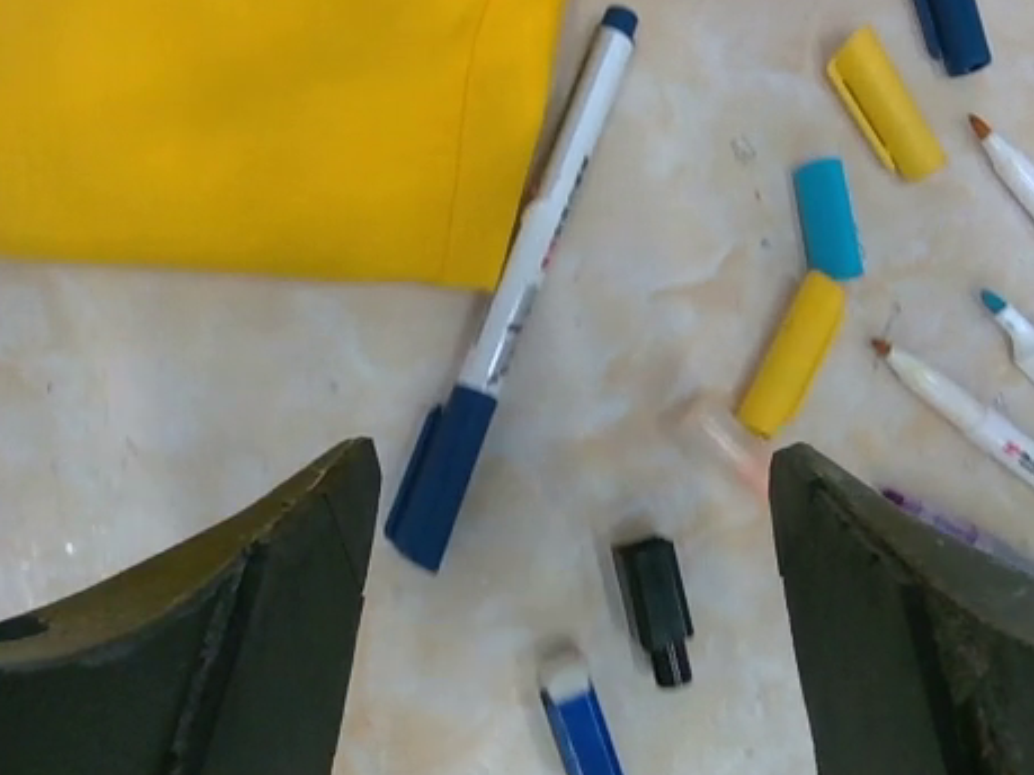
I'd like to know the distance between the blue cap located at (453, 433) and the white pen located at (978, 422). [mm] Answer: 132 mm
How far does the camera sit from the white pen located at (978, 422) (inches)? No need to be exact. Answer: 9 in
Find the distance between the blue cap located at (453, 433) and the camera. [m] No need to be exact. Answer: 0.20 m
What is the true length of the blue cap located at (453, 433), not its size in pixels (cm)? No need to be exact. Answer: 4 cm
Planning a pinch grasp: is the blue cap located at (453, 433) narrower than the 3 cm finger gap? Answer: yep
